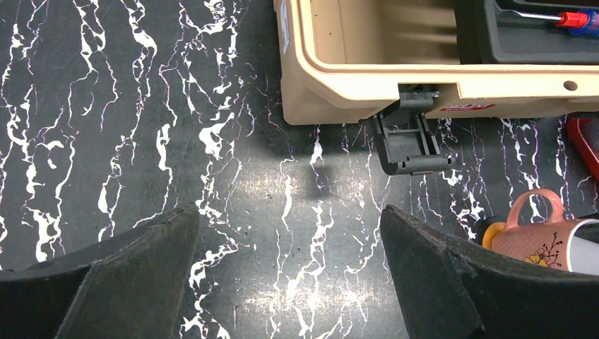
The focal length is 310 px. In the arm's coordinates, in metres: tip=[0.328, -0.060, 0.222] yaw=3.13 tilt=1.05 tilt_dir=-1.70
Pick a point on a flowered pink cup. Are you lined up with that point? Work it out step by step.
Flowered pink cup: pixel (543, 244)
Spot straight below the gripper: (253, 215)
Gap right in the picture ≈ 0.294 m
Gap up in the picture ≈ -0.030 m
Picture right, in the arm's axes = (cos(yaw), sin(yaw)) = (cos(3.13), sin(3.13)) = (-1.000, 0.012)
Picture up, in the arm's axes = (-sin(yaw), cos(yaw)) = (-0.012, -1.000)
Move = gap right · picture right + gap up · picture up = 0.294 · (-1.000, 0.012) + (-0.030) · (-0.012, -1.000) = (-0.294, 0.034) m
Goal = tip + move = (0.328, -0.060) + (-0.294, 0.034) = (0.034, -0.026) m
Distance to move = √((-0.294)² + 0.034²) = 0.296 m
Lined up (within 0.02 m)? 0.296 ≥ 0.02, so no
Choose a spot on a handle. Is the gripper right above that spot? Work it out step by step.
Handle: pixel (547, 193)
Spot straight below the gripper: (253, 215)
Gap right in the picture ≈ 0.314 m
Gap up in the picture ≈ 0.024 m
Picture right, in the arm's axes = (cos(yaw), sin(yaw)) = (cos(3.13), sin(3.13)) = (-1.000, 0.012)
Picture up, in the arm's axes = (-sin(yaw), cos(yaw)) = (-0.012, -1.000)
Move = gap right · picture right + gap up · picture up = 0.314 · (-1.000, 0.012) + 0.024 · (-0.012, -1.000) = (-0.314, -0.020) m
Goal = tip + move = (0.328, -0.060) + (-0.314, -0.020) = (0.014, -0.080) m
Distance to move = √((-0.314)² + (-0.020)²) = 0.315 m
Lined up (within 0.02 m)? 0.315 ≥ 0.02, so no
